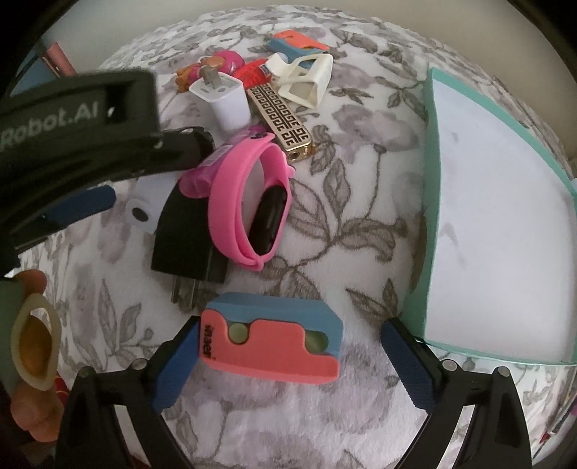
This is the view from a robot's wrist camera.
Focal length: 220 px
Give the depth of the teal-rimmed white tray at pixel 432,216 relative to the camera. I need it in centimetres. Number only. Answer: 9.9
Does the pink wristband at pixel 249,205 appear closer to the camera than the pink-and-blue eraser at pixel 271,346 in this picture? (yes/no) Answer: No
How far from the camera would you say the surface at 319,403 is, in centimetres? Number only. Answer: 10.5
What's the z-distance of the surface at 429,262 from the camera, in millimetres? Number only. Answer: 91
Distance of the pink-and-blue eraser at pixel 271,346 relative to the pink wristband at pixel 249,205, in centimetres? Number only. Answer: 7.9
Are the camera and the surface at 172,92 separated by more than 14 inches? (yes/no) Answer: No
